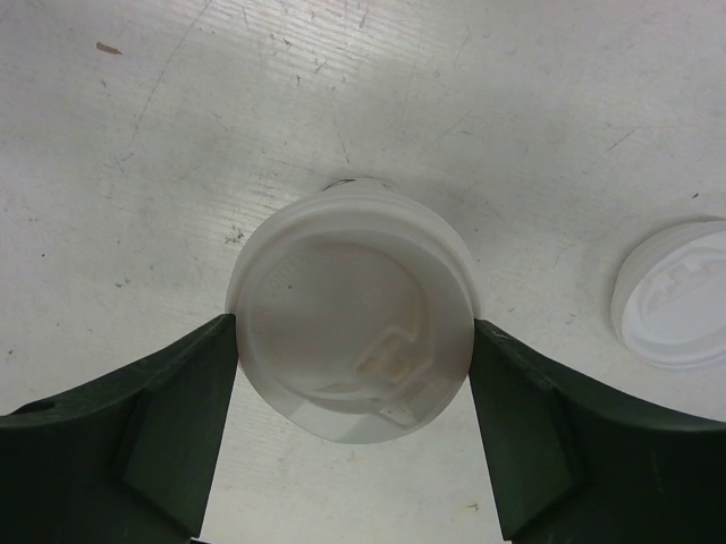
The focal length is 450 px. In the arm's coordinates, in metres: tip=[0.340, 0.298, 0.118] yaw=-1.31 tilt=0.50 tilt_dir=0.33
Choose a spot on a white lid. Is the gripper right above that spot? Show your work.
White lid: pixel (669, 299)
Spot straight below the gripper: (352, 326)
Gap right in the image ~ 0.174 m
Gap up in the image ~ -0.032 m (as if seen from straight overhead; perspective puts the point's pixel above the landing spot)
Image right, in the arm's axes = (cos(yaw), sin(yaw)) = (cos(-1.31), sin(-1.31)) = (0.258, -0.966)
Image up, in the arm's axes = (-sin(yaw), cos(yaw)) = (0.966, 0.258)
Move = gap right * image right + gap up * image up = 0.174 * (0.258, -0.966) + (-0.032) * (0.966, 0.258) = (0.014, -0.176) m
Target = tip + move = (0.340, 0.298) + (0.014, -0.176) = (0.354, 0.122) m
Distance to move = sqrt(0.014**2 + (-0.176)**2) = 0.177 m
Lined up (within 0.02 m)? 0.177 >= 0.02, so no
